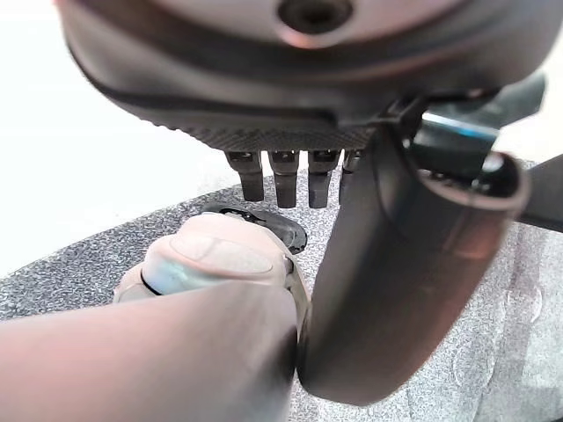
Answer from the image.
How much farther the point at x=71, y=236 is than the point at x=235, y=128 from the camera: 34 cm.
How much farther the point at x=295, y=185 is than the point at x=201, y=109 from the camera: 10 cm.
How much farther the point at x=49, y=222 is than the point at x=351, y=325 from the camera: 34 cm.
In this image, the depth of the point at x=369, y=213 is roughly 6 cm.
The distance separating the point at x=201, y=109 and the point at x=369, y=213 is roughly 5 cm.
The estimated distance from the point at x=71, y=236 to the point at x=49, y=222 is 4 cm.
